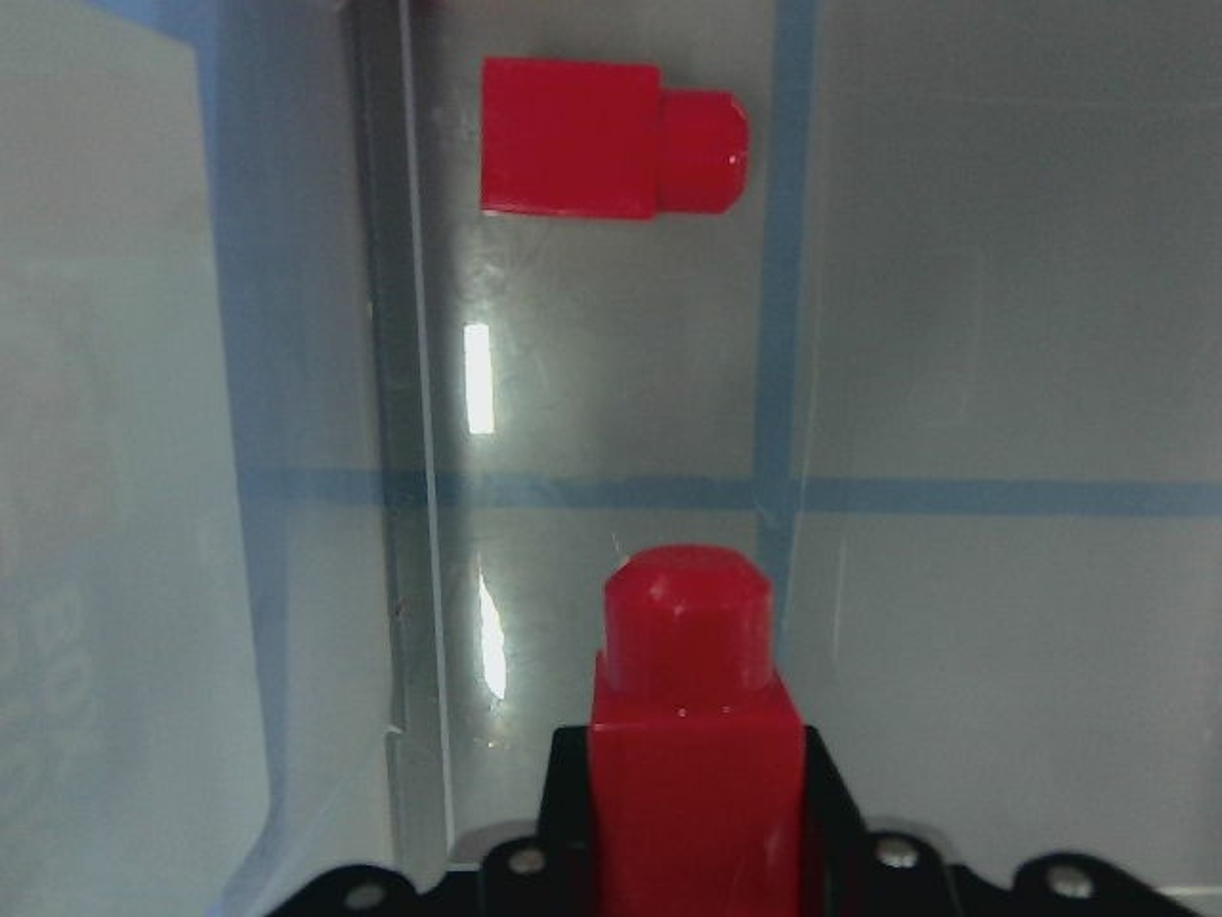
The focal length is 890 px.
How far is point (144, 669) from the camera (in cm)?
14.1
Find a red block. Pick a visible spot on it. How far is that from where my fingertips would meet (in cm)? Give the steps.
Where the fingertips would meet: pixel (684, 779), depth ~ 16.0 cm
Red block: pixel (697, 753), depth ~ 12.6 cm
Forward = object depth - fingertip depth = 12.6 - 16.0 = -3.4 cm
Right of the fingertips ~ -0.1 cm
Down from the fingertips ~ -1.6 cm
Total distance = sqrt(forward**2 + right**2 + down**2) = sqrt((-3.4)**2 + (-0.1)**2 + (-1.6)**2) = 3.8 cm
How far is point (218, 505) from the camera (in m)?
0.16
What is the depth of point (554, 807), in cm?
12.9
